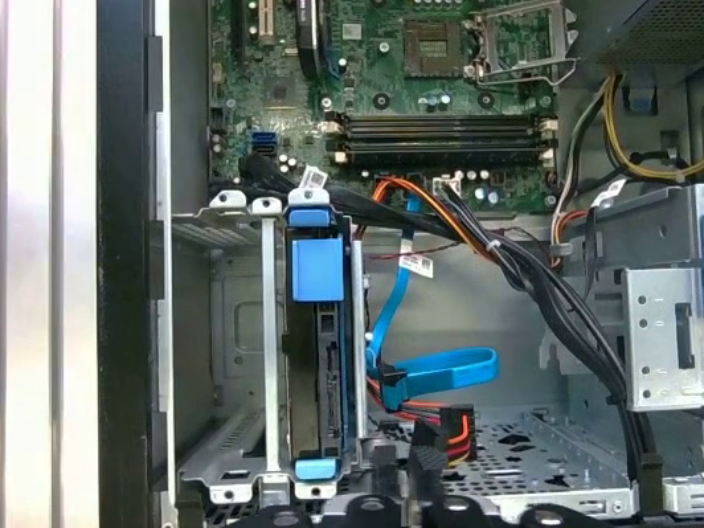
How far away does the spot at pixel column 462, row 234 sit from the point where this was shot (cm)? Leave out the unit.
31.1

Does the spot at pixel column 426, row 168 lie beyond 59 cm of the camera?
no

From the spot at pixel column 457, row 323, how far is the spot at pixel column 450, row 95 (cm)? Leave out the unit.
16.4

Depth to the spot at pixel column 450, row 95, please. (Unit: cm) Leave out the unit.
37.2

